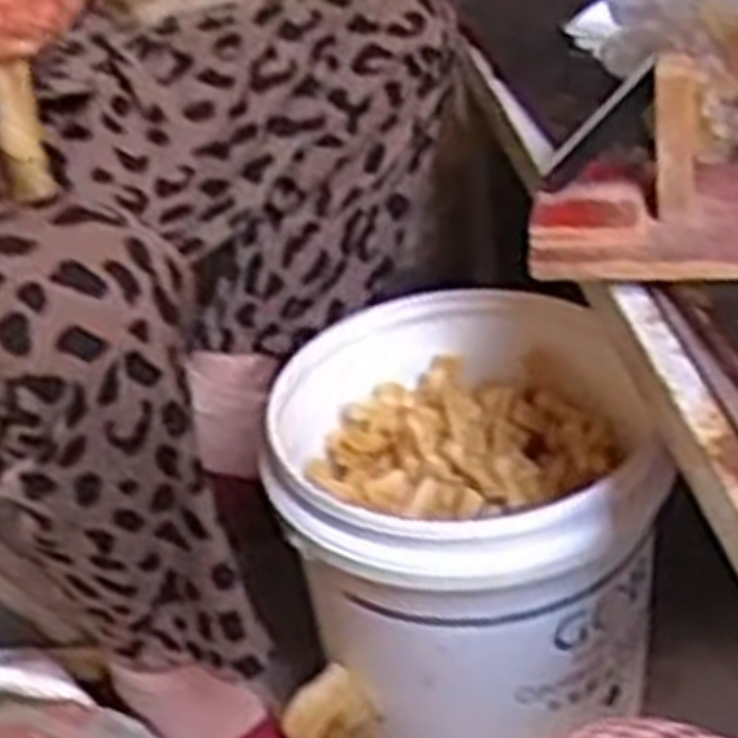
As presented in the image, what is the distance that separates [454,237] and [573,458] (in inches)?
14.97

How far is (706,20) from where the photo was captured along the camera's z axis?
92.7 centimetres

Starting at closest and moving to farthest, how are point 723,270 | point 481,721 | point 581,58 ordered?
1. point 723,270
2. point 481,721
3. point 581,58

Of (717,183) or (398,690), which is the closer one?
(717,183)

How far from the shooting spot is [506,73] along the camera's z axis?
1098mm

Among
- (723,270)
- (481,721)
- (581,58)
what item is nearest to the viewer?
(723,270)

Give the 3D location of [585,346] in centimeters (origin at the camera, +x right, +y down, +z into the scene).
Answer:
(15.7, -1.6, 105.6)

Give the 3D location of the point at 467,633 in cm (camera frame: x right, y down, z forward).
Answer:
(6.1, 16.2, 90.8)

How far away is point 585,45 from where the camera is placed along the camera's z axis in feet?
3.61

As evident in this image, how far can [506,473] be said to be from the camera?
99.7cm

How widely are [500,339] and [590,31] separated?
25.1 cm

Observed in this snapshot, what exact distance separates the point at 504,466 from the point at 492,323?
0.12 meters

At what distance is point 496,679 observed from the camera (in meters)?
0.93

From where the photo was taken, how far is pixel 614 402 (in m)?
1.06

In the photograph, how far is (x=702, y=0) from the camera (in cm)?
92.0

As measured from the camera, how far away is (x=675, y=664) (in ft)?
3.54

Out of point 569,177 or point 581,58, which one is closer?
point 569,177

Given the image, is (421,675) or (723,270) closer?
(723,270)

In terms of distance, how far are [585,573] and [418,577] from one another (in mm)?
106

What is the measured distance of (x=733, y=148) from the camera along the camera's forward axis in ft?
3.02

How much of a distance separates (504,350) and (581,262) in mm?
240

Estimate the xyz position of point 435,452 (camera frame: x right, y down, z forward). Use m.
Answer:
(0.045, 0.056, 0.997)

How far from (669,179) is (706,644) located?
0.38 meters
